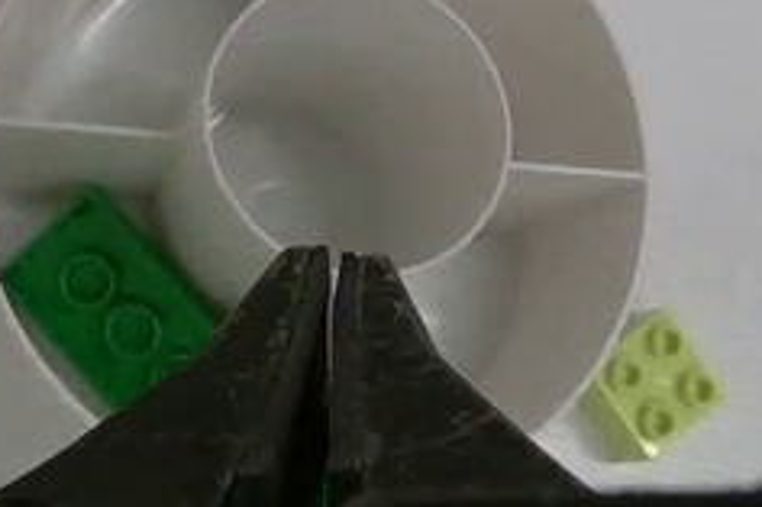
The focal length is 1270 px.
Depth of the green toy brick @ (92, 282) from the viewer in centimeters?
Around 28.8 cm.
